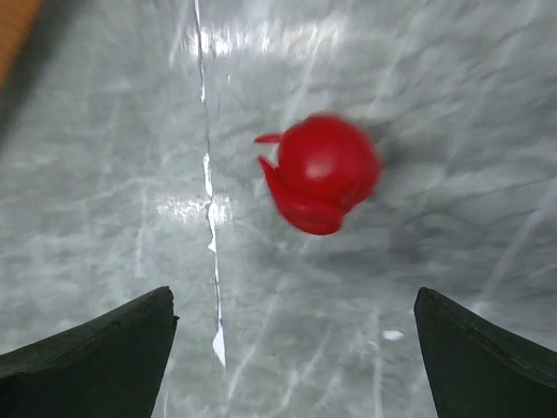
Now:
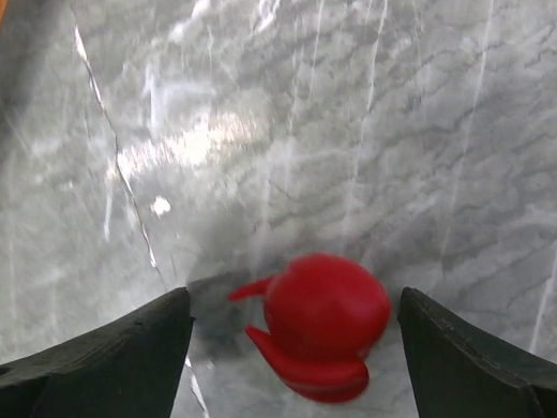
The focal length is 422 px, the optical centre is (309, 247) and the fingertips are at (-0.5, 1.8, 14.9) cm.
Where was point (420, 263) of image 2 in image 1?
[427, 162]
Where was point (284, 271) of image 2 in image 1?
[302, 120]
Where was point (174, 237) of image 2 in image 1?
[225, 79]
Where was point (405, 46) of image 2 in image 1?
out of view
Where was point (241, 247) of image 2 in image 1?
[278, 103]
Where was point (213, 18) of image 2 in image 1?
out of view
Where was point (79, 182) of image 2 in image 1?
[159, 6]
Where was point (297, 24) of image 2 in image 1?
out of view
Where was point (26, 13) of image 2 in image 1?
out of view
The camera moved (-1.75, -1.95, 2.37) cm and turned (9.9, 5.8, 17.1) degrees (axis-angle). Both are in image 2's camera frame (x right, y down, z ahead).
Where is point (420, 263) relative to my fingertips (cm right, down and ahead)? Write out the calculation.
Match in image 1: (427, 162)
Lens distortion: small
Corrected for the turn = (427, 162) rotated by (-9.9, -5.8, -17.1) degrees = (362, 213)
Parallax in x = 362 − 420 = -58 px
Pixels from centre = 362 − 309 = 53 px
Depth = (focal length × move right − pixels from centre × move ahead) / parallax = (422 × (-1.75) − 53 × 2.37) / (-58) = (-738.5 − 125.61) / (-58) = -864.11 / (-58) = 14.9 cm
Right of the camera = (x − centre x) × depth / focal length = (420 − 309) × 14.9 / 422 = 3.9 cm
Down from the camera = (y − centre y) × depth / focal length = (263 − 247) × 14.9 / 422 = 0.6 cm
From the fingertips = (right, down, depth) − fingertips = (3.9, 0.6, 14.9) − (-0.5, 1.8, 14.9) = (4.4, -1.2, 0.0) cm
Between the fingers? maybe
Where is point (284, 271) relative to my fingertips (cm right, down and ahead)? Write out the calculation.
Match in image 1: (302, 120)
Lens distortion: small
Corrected for the turn = (302, 120) rotated by (-9.9, -5.8, -17.1) degrees = (235, 208)
Parallax in y = 208 − 271 = -63 px
Pixels from centre = 208 − 247 = -39 px
Depth = (focal length × move down − pixels from centre × move ahead) / parallax = (422 × (-1.95) − (-39) × 2.37) / (-63) = (-822.9 − (-92.43)) / (-63) = -730.47 / (-63) = 11.6 cm
Right of the camera = (x − centre x) × depth / focal length = (284 − 309) × 11.6 / 422 = -0.7 cm
Down from the camera = (y − centre y) × depth / focal length = (271 − 247) × 11.6 / 422 = 0.7 cm
From the fingertips = (right, down, depth) − fingertips = (-0.7, 0.7, 11.6) − (-0.5, 1.8, 14.9) = (-0.2, -1.1, -3.3) cm
Between the fingers? no
